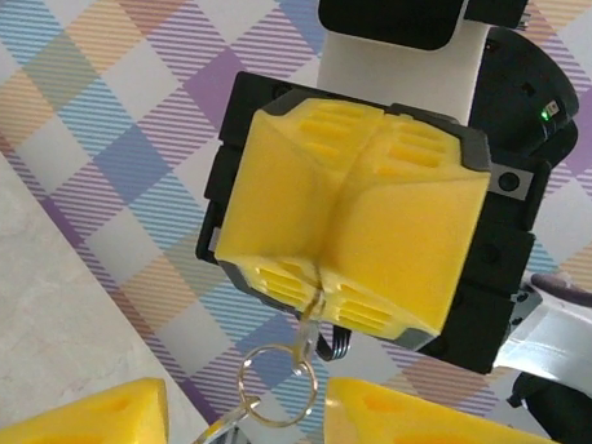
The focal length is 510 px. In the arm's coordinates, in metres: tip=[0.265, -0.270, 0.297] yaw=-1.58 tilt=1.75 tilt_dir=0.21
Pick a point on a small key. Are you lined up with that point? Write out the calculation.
Small key: at (317, 312)
Spot straight below the gripper: (246, 405)
Offset right in the picture ≈ -0.001 m
Offset up in the picture ≈ 0.010 m
Picture right, in the arm's axes = (cos(yaw), sin(yaw)) = (cos(-1.58), sin(-1.58)) = (-0.009, -1.000)
Picture up, in the arm's axes = (-sin(yaw), cos(yaw)) = (1.000, -0.009)
Move = offset right × picture right + offset up × picture up = -0.001 × (-0.009, -1.000) + 0.010 × (1.000, -0.009) = (0.010, 0.001) m
Goal = tip + move = (0.265, -0.270) + (0.010, 0.001) = (0.275, -0.269) m
Distance to move = √(0.010² + 0.001²) = 0.010 m
Lined up (within 0.02 m)? 0.010 < 0.02, so yes
